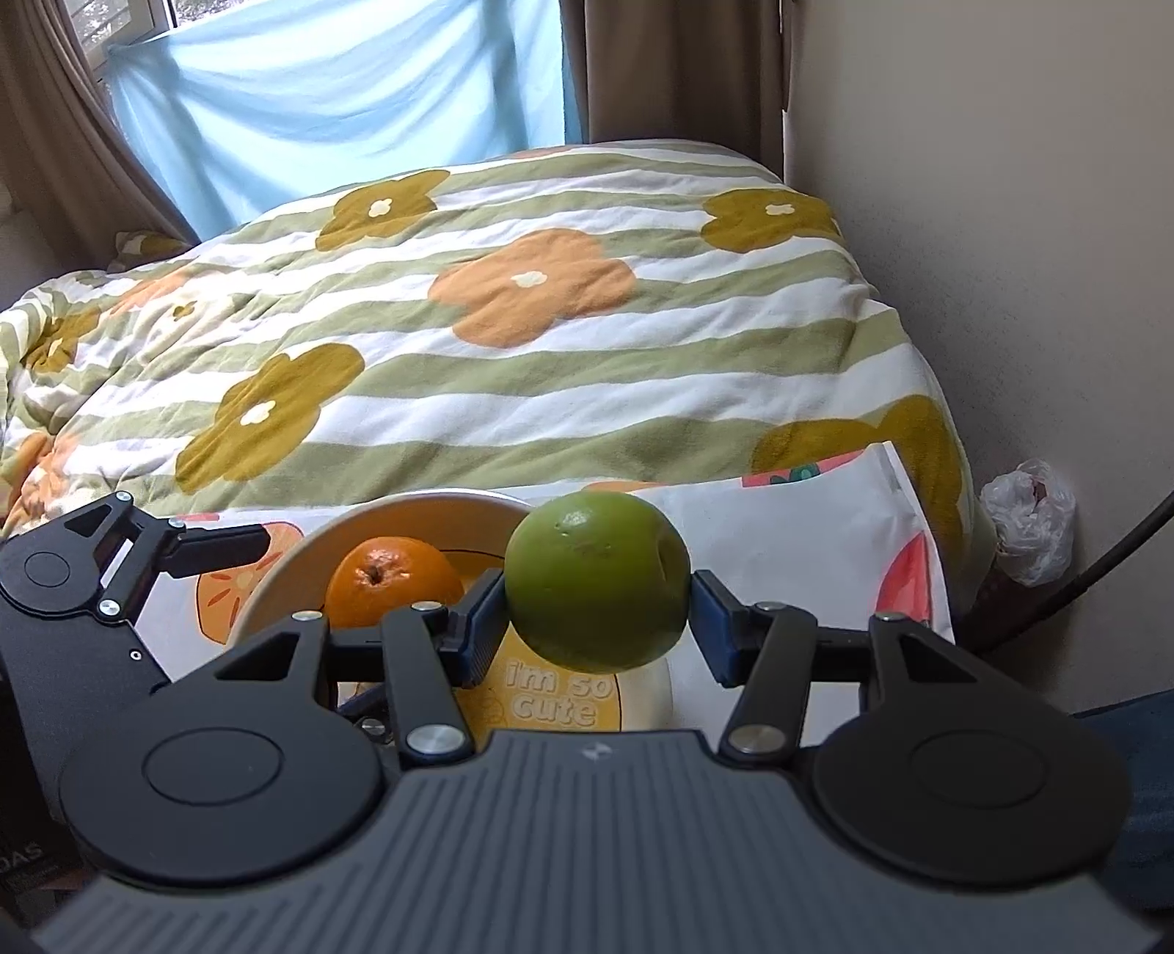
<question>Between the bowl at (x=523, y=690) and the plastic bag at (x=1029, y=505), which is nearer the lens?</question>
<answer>The closer one is the bowl.</answer>
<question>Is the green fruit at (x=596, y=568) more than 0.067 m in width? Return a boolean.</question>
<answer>false</answer>
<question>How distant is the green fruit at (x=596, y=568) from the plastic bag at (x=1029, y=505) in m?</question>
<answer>0.680 m</answer>
